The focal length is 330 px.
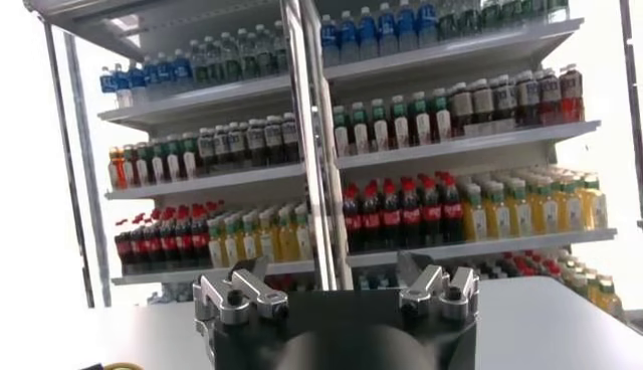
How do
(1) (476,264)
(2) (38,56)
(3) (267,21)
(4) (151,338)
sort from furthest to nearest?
(2) (38,56)
(3) (267,21)
(1) (476,264)
(4) (151,338)

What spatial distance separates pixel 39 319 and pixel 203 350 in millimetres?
540

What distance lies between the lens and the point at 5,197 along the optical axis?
7.199 ft

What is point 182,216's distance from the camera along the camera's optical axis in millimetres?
1359

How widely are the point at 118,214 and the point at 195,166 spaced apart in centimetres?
109.9

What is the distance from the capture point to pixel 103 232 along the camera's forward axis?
2.099m

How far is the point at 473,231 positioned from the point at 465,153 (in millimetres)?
438

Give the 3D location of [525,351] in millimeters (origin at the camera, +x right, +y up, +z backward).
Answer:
(253, -204, -417)

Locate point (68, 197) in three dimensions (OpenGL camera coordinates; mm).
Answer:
(-1669, -55, -2152)

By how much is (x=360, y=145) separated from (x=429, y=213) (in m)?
0.348

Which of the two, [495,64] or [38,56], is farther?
[38,56]

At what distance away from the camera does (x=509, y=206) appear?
3.659 ft

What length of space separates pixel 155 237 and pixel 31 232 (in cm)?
149.6

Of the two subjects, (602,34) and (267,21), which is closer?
(602,34)

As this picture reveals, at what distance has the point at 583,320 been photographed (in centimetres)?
46.6

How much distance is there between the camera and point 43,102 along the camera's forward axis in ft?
6.983

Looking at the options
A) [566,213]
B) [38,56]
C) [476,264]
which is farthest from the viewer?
[38,56]

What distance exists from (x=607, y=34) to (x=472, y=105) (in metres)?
0.492

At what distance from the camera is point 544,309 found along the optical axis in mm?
510

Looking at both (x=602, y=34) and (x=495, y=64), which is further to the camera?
(x=495, y=64)

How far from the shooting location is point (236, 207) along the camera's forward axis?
1572mm

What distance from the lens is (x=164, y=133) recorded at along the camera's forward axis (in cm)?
171.7

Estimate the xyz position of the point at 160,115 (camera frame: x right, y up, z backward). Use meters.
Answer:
(-0.738, 0.331, -1.486)
